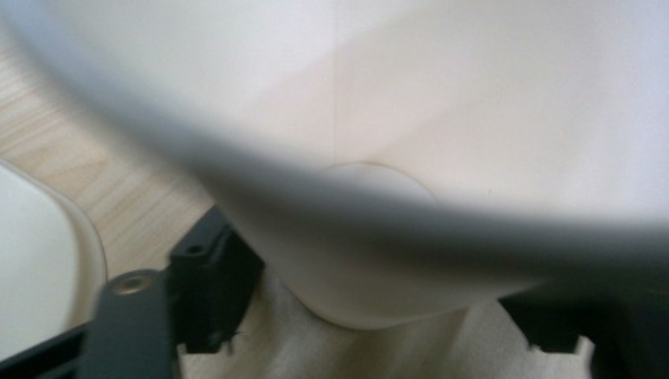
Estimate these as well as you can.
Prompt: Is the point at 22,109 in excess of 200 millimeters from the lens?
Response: no

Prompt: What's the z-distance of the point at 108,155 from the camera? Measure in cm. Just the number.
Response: 12.0

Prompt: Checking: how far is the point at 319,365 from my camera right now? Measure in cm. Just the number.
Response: 9.4

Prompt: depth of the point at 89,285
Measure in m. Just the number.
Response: 0.101

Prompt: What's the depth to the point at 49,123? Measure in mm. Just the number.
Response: 136

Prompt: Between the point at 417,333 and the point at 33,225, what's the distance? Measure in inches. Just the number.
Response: 4.8

